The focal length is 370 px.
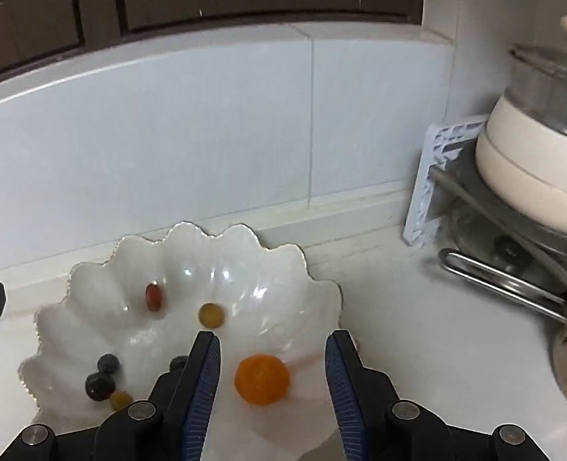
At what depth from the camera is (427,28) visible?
1.291 ft

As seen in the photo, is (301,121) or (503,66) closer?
(301,121)

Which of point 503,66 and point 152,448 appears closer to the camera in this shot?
point 152,448

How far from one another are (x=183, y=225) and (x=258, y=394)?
0.627 feet

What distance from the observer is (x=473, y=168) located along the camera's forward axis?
0.350 metres

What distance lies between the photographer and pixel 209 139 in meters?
0.347

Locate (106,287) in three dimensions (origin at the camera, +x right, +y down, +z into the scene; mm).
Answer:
(-181, 58, 346)

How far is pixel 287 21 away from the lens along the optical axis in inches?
14.03

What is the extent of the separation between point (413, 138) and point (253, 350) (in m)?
0.311

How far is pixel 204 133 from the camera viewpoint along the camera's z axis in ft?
1.121

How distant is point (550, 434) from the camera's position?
24.7 centimetres

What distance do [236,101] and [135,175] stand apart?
122 mm

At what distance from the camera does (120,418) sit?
70 millimetres

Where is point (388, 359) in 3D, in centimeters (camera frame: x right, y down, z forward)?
(10.2, 12.4, 33.5)

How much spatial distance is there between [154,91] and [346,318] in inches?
11.45

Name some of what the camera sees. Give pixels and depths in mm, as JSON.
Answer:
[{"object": "white scalloped ceramic bowl", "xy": [123, 261], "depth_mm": 358}, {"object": "round orange fruit", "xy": [261, 378], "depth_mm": 278}]

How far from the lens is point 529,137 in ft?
0.860
